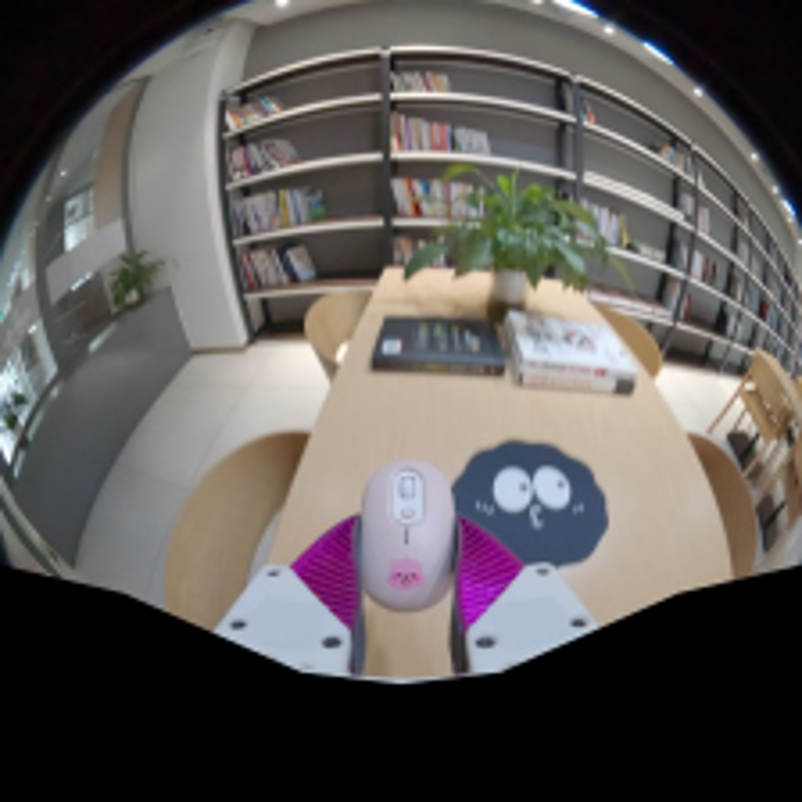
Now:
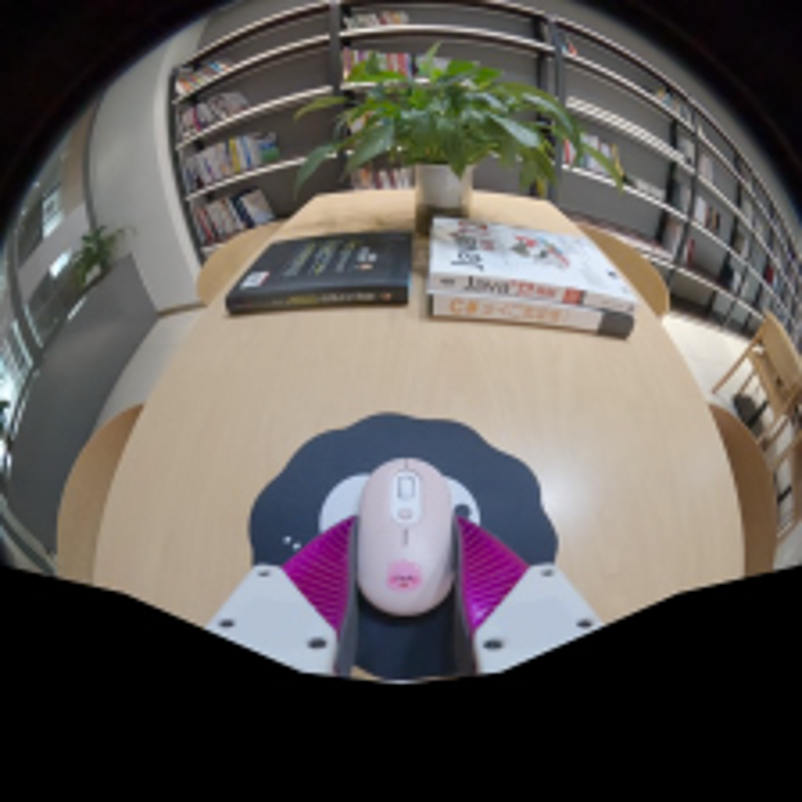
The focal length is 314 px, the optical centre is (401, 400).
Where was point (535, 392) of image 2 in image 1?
[583, 428]
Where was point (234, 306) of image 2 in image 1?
[379, 366]
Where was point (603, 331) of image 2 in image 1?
[616, 392]
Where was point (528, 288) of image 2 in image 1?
[575, 368]
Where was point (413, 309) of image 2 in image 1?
[508, 379]
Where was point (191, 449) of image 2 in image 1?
[384, 461]
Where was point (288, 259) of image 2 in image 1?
[411, 334]
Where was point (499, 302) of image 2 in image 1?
[559, 377]
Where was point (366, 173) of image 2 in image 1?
[407, 243]
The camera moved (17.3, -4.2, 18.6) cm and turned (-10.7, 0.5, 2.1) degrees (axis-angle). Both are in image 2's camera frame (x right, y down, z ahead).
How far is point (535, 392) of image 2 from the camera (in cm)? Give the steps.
Match in image 1: (583, 428)
Lens distortion: too large to triangulate
Depth by eye: about 27.4 cm
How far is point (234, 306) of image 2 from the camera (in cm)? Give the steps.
Match in image 1: (379, 366)
Lens distortion: too large to triangulate
Depth by eye: about 35.9 cm
